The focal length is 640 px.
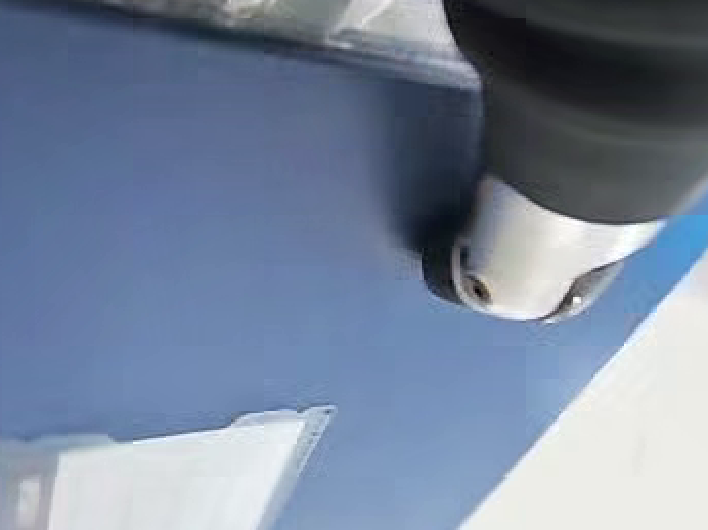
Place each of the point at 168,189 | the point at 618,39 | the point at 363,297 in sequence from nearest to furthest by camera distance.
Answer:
the point at 618,39 < the point at 168,189 < the point at 363,297

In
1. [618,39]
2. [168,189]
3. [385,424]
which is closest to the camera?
[618,39]

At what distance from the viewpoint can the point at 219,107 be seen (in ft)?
0.269

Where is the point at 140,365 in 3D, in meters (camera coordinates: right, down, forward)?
(-0.034, 0.016, 0.100)

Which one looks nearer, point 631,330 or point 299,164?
point 299,164

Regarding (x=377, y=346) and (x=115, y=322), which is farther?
(x=377, y=346)

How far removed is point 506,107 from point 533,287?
1.20 inches

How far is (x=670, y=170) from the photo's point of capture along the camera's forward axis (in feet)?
0.244

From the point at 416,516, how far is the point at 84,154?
124 mm

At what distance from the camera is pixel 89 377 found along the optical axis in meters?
0.097

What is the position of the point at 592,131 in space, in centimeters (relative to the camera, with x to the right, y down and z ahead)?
(2.5, -1.5, 7.1)

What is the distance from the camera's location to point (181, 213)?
89mm

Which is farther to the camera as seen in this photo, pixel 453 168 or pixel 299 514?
pixel 299 514

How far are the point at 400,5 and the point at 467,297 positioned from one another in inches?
1.80

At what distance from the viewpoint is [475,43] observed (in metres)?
0.072

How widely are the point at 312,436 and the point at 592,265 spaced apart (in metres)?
0.067

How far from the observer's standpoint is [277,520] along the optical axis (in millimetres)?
146

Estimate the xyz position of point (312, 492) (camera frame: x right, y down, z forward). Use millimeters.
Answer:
(-10, 50, 145)

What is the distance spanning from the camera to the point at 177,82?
3.07 inches

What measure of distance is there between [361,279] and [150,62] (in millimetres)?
51

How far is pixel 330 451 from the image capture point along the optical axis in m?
0.139

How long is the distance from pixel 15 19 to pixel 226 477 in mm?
92

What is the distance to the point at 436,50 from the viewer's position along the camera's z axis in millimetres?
91
